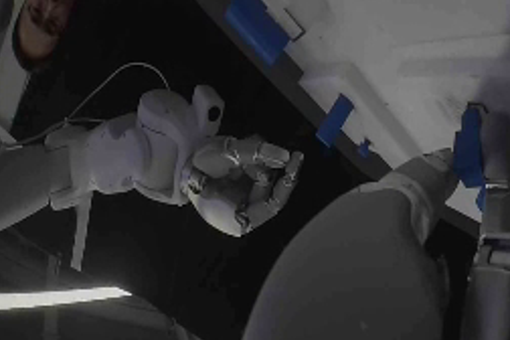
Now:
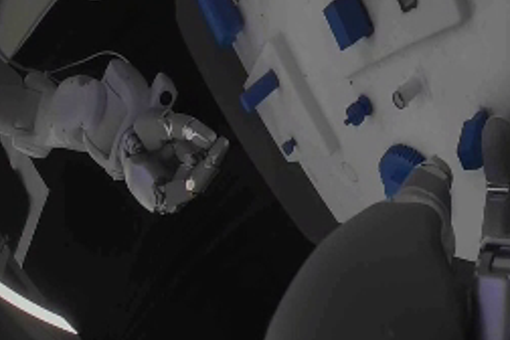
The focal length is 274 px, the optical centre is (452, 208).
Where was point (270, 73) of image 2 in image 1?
[342, 98]
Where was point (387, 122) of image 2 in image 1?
hidden
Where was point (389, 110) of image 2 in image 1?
hidden
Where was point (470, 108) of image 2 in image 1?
out of view
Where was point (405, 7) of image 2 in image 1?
out of view
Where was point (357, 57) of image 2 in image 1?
hidden
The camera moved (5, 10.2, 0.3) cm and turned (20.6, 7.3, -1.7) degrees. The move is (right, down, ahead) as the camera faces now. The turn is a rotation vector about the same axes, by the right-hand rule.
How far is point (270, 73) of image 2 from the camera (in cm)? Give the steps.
Same point in image 1: (342, 98)
Lens distortion: too large to triangulate
Depth by eye ≈ 21.2 cm
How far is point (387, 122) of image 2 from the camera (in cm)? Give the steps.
Same point in image 1: hidden, so can't triangulate
Depth by eye ≈ 19.4 cm
